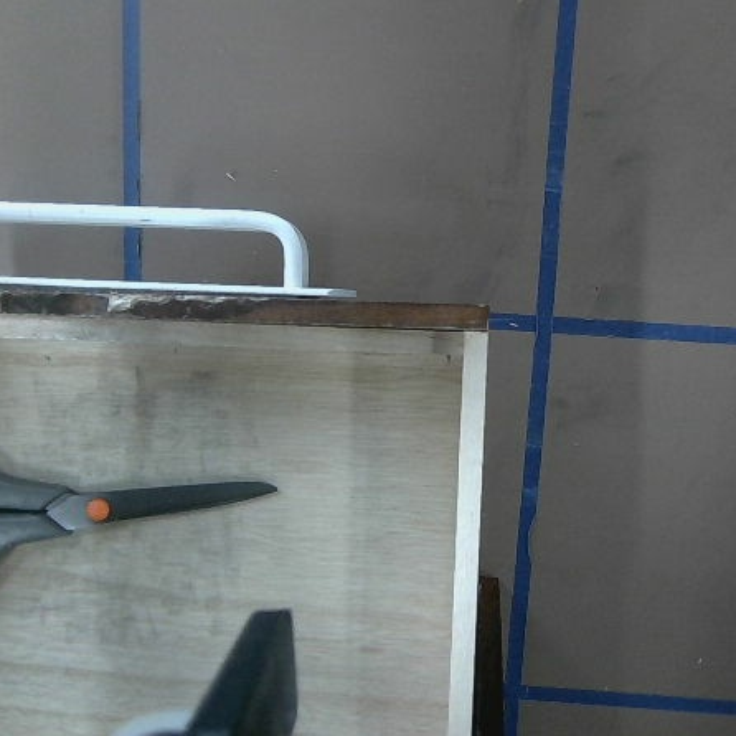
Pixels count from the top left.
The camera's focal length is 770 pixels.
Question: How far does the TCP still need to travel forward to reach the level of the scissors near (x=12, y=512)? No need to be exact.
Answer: ~7 inches

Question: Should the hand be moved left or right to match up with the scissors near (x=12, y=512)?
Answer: left

